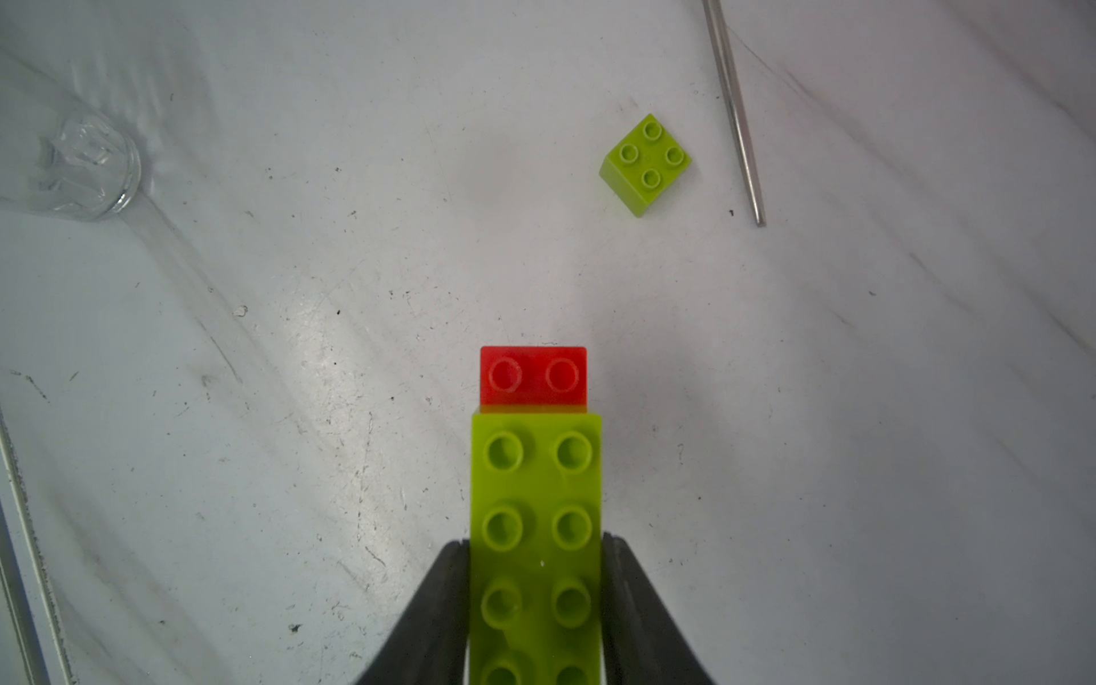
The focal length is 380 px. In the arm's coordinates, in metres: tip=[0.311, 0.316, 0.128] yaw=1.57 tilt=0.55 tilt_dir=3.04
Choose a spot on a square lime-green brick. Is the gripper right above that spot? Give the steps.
Square lime-green brick: pixel (534, 586)
Going straight down, the gripper lands at: (535, 561)
Error right in the picture ~ -0.001 m
Error up in the picture ~ 0.000 m
Picture right, in the arm's axes = (cos(yaw), sin(yaw)) = (cos(1.57), sin(1.57)) = (0.001, 1.000)
Picture up, in the arm's axes = (-sin(yaw), cos(yaw)) = (-1.000, 0.001)
Move = error right * picture right + error up * picture up = -0.001 * (0.001, 1.000) + 0.000 * (-1.000, 0.001) = (0.000, -0.001) m
Target = tip + move = (0.311, 0.316) + (0.000, -0.001) = (0.311, 0.315) m
Distance to move = sqrt(0.000**2 + (-0.001)**2) = 0.001 m
Lined up (within 0.02 m)? 0.001 < 0.02, so yes
